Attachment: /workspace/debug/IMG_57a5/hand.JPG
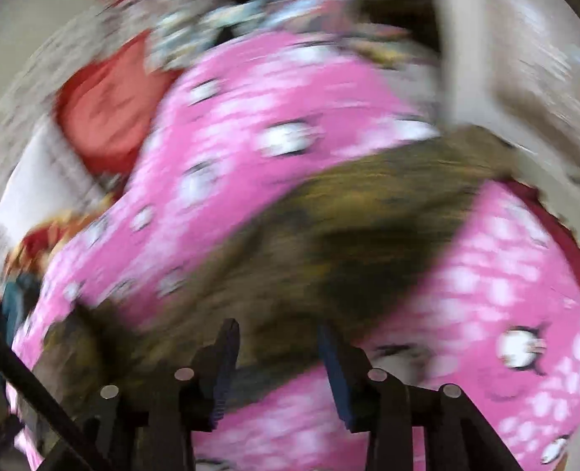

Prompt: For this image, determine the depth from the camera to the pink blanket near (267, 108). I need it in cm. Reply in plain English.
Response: The scene depth at the pink blanket near (267, 108) is 22 cm.

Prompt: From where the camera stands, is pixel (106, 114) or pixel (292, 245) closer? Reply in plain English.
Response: Between pixel (292, 245) and pixel (106, 114), the nearer to the camera turns out to be pixel (292, 245).

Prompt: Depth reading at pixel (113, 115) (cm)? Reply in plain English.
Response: The camera sees pixel (113, 115) at a depth of 43 cm.

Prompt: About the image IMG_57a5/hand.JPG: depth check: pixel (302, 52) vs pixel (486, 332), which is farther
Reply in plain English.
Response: Out of pixel (302, 52) and pixel (486, 332), the one further from the camera is pixel (302, 52).

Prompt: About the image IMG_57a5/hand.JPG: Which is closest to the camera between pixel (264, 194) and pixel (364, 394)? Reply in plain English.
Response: For pixel (264, 194) versus pixel (364, 394), closer to the camera is pixel (364, 394).

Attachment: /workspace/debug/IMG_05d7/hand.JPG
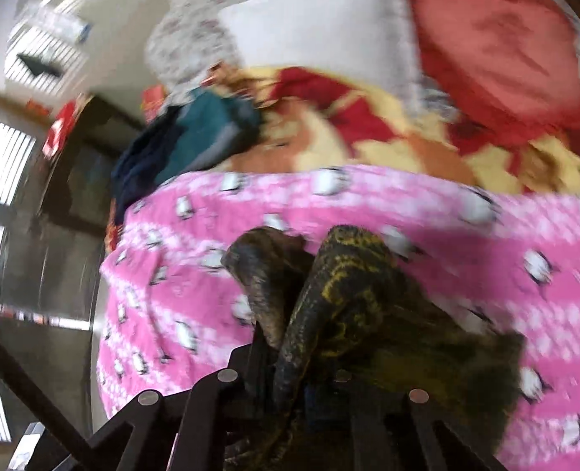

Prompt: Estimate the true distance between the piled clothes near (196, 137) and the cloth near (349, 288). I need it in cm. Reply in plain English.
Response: As the crow flies, the piled clothes near (196, 137) to the cloth near (349, 288) is 55 cm.

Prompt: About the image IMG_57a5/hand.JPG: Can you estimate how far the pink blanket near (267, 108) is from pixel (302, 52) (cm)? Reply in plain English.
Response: The 3D distance between pixel (302, 52) and the pink blanket near (267, 108) comes to 8 cm.

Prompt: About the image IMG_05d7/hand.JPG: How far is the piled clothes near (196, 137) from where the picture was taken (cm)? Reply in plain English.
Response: The depth of the piled clothes near (196, 137) is 51 cm.

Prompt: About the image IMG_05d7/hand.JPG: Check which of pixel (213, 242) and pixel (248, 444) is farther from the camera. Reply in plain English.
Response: Out of pixel (213, 242) and pixel (248, 444), the one further from the camera is pixel (213, 242).

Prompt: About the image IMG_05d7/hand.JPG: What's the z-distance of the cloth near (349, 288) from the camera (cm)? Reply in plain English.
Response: The scene depth at the cloth near (349, 288) is 7 cm.

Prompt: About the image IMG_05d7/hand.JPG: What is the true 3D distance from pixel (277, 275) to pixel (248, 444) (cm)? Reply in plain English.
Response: The estimated distance from pixel (248, 444) to pixel (277, 275) is 6 cm.

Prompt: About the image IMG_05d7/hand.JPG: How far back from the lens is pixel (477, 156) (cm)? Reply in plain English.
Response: The range from the camera to pixel (477, 156) is 34 cm.

